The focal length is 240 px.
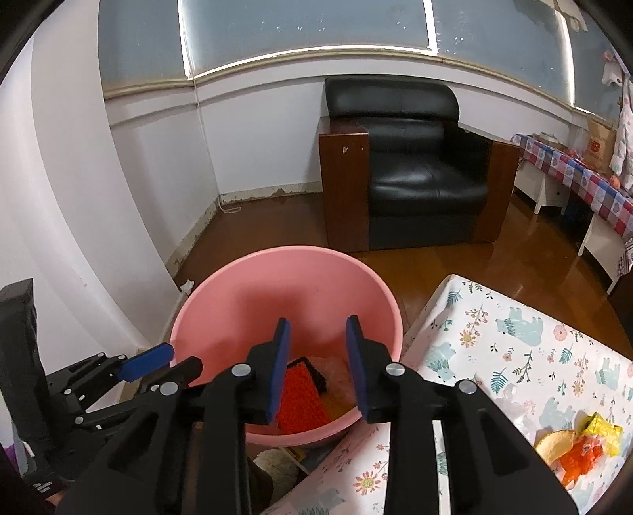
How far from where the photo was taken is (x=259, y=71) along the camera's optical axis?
1.15m

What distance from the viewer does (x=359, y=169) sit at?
85.3cm

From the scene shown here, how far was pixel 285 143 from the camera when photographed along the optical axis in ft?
4.94

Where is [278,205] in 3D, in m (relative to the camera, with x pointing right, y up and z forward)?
(-0.259, 0.355, 1.626)

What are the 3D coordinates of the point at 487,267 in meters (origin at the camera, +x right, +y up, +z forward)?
(0.809, -0.043, 0.948)

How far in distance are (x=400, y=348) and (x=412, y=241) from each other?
966 mm

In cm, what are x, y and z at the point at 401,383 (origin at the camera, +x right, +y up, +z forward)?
(2.8, -4.2, 7.0)

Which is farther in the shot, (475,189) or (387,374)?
(475,189)

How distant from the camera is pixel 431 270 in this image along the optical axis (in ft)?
3.22

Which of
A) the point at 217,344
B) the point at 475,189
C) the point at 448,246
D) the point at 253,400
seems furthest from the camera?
the point at 448,246

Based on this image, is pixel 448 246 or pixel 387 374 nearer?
pixel 387 374

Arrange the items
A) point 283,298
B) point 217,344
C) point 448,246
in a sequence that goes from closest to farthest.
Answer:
point 217,344 → point 283,298 → point 448,246

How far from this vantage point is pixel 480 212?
914 mm

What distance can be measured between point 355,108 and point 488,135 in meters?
0.72

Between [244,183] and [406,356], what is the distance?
1718 millimetres

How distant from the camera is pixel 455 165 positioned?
103.0 cm

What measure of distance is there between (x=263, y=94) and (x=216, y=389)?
165.5 centimetres

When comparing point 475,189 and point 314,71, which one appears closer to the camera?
point 475,189

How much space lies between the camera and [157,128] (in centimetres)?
94.1

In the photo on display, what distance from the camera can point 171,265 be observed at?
1.13 meters

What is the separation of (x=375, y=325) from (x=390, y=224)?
0.83 meters

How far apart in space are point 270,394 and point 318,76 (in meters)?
1.62

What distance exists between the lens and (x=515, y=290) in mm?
812
